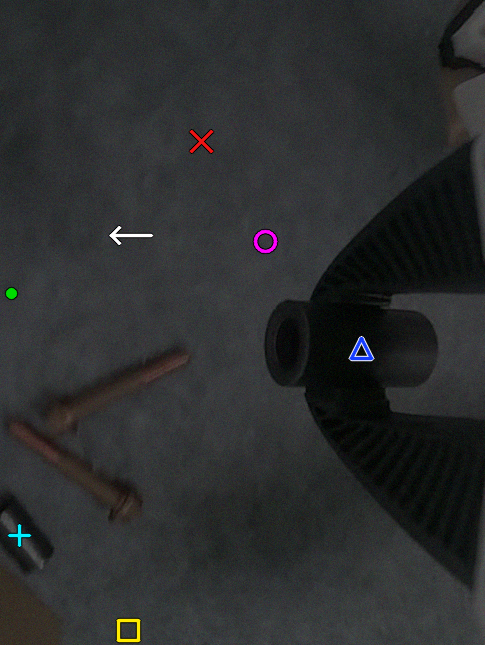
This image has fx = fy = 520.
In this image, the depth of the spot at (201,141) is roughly 0.24 m.
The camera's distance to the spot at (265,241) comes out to 0.26 m.
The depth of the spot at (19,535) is 0.25 m.
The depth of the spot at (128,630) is 0.29 m.
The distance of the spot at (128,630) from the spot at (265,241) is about 0.22 m.
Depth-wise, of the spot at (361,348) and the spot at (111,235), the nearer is the spot at (361,348).
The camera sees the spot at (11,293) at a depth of 0.24 m.
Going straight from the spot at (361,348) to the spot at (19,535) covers 0.22 m.
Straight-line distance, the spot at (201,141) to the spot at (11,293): 0.11 m.
